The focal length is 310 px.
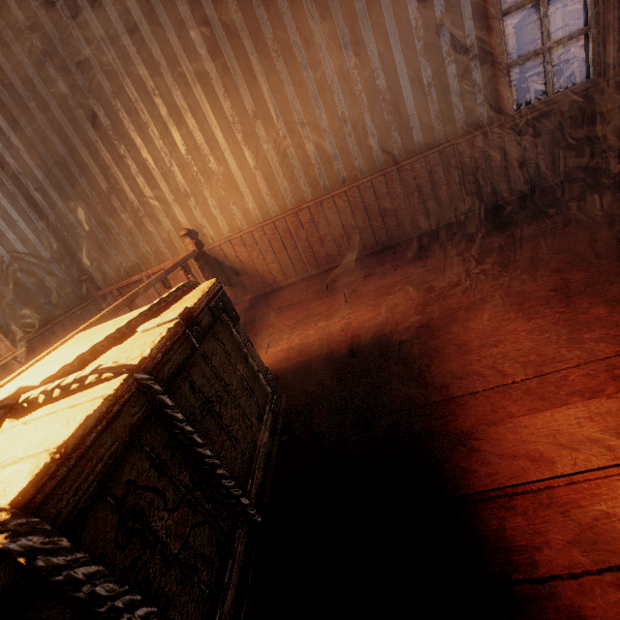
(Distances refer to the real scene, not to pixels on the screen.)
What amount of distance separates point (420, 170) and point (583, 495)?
3305 millimetres

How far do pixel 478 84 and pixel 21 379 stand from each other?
4333 mm

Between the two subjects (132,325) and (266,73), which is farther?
(266,73)

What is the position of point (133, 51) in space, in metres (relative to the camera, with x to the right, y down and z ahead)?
(-1.80, -2.63, 3.16)

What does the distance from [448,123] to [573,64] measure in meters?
23.5

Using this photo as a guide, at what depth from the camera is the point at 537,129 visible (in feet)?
10.6

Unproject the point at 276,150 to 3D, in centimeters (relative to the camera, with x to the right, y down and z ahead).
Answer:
(-38, -179, 349)

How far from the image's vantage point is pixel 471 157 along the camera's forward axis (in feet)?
11.1

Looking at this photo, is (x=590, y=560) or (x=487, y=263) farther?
(x=487, y=263)

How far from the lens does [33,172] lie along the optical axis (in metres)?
3.72

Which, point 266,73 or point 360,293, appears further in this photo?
point 266,73

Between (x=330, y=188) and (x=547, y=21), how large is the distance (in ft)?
8.13

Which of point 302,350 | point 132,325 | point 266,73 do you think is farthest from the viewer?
point 266,73

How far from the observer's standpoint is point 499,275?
2275 millimetres

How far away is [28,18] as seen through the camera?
3084 millimetres

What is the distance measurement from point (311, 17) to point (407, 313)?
9.80 feet

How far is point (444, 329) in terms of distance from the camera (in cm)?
198

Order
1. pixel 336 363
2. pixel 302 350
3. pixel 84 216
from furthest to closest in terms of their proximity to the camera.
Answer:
pixel 84 216
pixel 302 350
pixel 336 363

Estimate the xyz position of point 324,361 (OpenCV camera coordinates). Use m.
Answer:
(0.10, 0.37, 2.21)

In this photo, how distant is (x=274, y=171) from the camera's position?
3.58m

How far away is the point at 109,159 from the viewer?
3.61 metres

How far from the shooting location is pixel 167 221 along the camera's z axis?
153 inches

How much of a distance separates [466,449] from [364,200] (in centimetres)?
302
